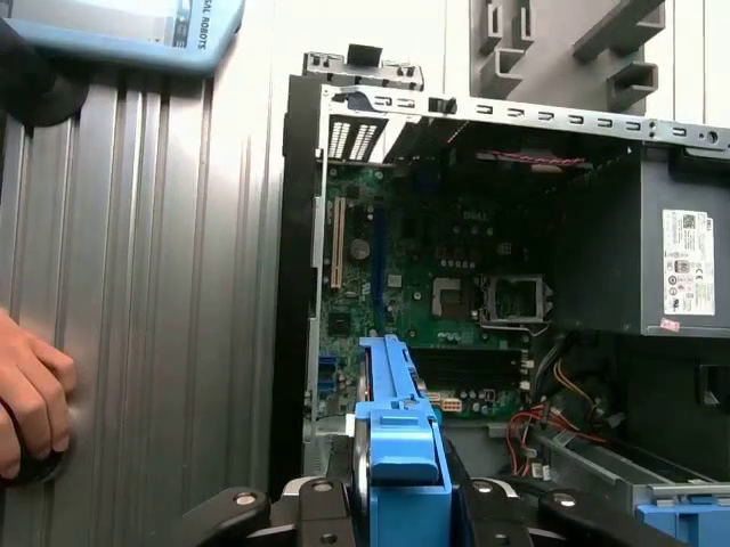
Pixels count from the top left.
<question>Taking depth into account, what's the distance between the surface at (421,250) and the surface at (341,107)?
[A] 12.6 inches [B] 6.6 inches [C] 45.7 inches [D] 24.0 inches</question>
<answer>B</answer>
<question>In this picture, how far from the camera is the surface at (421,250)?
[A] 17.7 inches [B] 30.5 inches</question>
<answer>A</answer>
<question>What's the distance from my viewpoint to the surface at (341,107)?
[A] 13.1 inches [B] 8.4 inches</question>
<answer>A</answer>
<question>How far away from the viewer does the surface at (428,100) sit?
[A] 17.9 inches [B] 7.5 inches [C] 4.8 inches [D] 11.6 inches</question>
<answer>D</answer>
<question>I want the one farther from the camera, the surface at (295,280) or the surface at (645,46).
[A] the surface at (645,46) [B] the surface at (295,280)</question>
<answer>A</answer>
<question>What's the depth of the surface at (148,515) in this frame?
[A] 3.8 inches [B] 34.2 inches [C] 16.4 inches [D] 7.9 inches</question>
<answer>C</answer>
